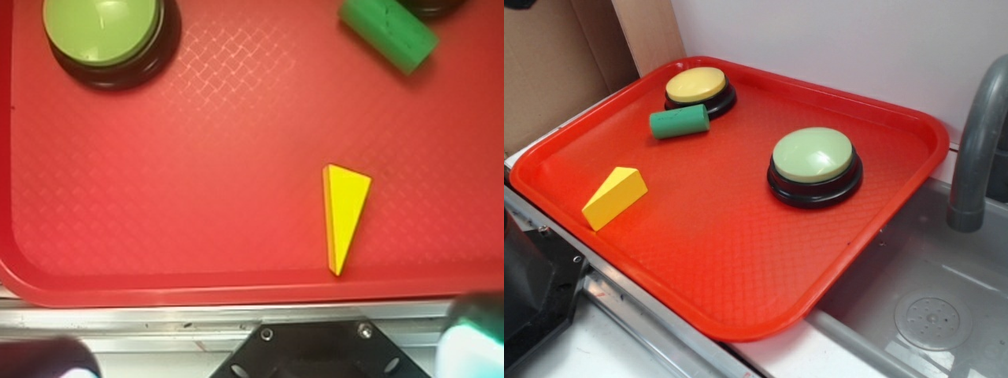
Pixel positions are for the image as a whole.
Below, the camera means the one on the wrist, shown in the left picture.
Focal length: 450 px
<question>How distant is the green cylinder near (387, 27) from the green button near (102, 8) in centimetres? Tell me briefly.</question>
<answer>Around 17.9 centimetres, point to point.</answer>
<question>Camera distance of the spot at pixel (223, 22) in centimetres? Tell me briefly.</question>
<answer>30.9 centimetres or so.</answer>
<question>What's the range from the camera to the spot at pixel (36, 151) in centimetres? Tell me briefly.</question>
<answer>Maybe 31.3 centimetres.</answer>
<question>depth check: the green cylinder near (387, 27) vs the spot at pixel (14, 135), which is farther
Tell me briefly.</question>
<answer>My answer is the spot at pixel (14, 135).</answer>
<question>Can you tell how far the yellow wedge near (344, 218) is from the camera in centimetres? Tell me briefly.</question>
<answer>Roughly 27.8 centimetres.</answer>
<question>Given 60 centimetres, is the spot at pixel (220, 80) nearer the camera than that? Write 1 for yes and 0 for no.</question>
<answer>1</answer>
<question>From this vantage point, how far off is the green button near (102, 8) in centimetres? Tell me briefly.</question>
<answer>Roughly 28.3 centimetres.</answer>
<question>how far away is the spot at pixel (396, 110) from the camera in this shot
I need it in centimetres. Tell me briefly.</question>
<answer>Depth: 29.7 centimetres.</answer>
